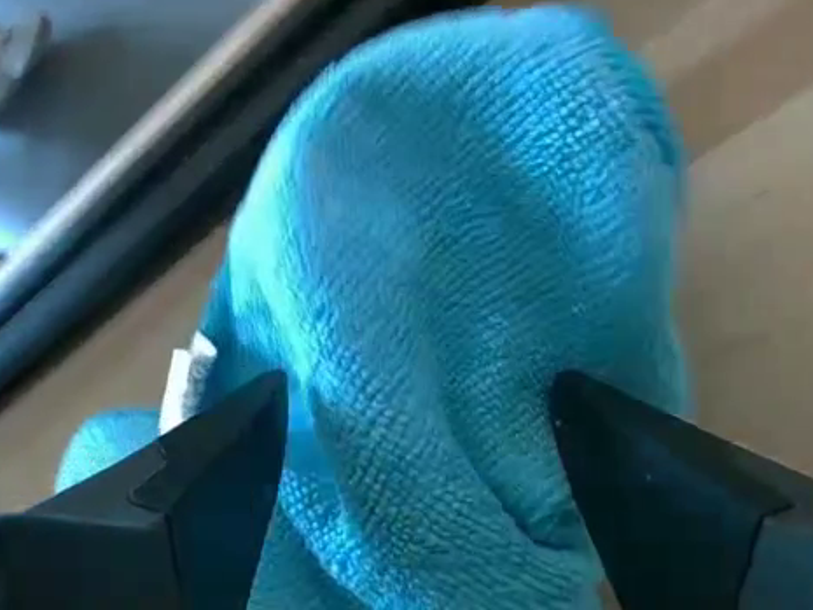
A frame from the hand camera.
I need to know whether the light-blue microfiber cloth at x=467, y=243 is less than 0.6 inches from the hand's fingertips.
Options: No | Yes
No
